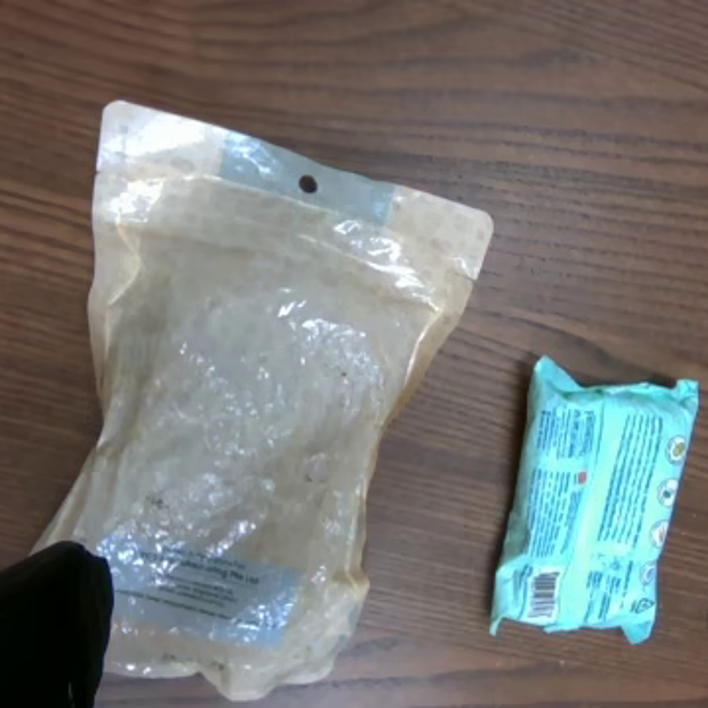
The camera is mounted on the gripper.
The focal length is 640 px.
[request] in this photo, which way does the tan pouch have to slide to end up at the teal packet: right or left?
[reply] right
[request] Is the small barcode farther from the gripper's fingertips than 0.1 m, taking the shortest straight path?
[reply] yes
[request] Up or down in the image: which way must the teal packet move to reach the tan pouch?
[reply] up
